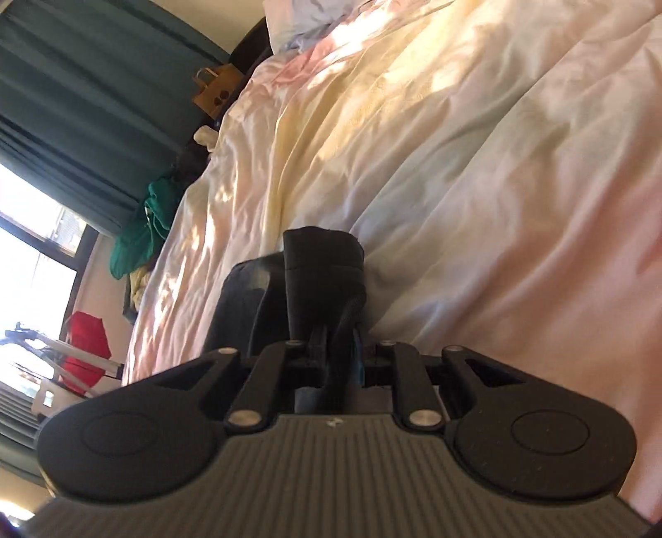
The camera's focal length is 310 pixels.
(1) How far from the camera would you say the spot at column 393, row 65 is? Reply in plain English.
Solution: Looks like 290 mm.
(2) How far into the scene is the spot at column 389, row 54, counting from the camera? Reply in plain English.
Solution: Close to 312 mm.
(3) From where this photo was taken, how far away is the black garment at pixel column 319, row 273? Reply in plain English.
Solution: I'd say 131 mm.
